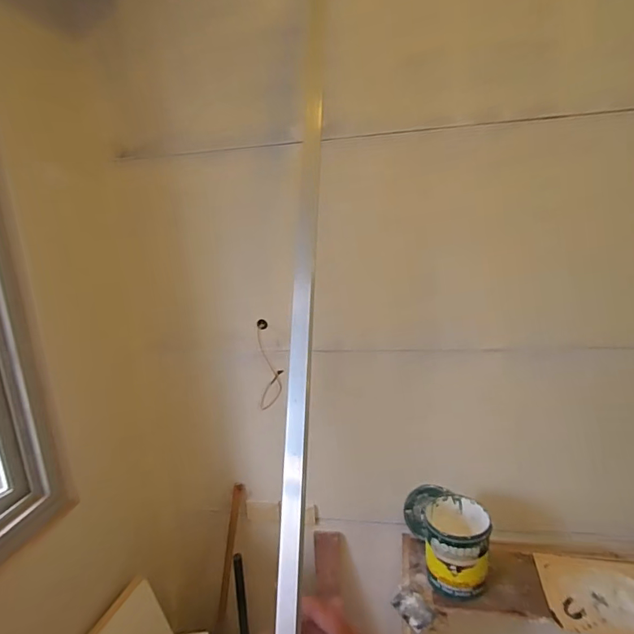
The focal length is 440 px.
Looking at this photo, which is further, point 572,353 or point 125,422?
point 572,353

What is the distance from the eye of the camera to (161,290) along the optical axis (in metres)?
1.466

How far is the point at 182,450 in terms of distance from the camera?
1.561 metres

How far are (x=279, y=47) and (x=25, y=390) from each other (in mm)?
1202

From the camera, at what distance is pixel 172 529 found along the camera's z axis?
1.521 m

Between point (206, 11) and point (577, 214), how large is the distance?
1315 mm

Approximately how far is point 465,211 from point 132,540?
155.9cm

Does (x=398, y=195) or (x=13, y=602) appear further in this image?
(x=398, y=195)

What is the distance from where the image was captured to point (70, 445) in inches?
48.65

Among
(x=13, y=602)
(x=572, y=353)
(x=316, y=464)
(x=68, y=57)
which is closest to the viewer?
(x=13, y=602)

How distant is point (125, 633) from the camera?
1275 millimetres

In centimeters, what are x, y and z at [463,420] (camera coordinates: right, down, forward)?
(67.9, 47.7, 202.0)

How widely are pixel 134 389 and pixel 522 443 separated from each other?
173.0 centimetres

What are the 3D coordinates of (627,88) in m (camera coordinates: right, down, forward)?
(0.846, -0.623, 1.189)

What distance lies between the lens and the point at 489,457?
2.136 metres

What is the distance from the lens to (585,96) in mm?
1235

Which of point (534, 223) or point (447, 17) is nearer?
point (447, 17)

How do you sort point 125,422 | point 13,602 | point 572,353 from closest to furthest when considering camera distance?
point 13,602, point 125,422, point 572,353

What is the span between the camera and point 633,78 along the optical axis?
1168 mm

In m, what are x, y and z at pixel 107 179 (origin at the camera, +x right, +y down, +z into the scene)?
(-0.618, -0.406, 1.287)

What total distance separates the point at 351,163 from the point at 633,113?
80.2 cm

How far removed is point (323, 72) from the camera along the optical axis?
53.32 inches

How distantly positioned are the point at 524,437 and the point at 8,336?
205.9 centimetres
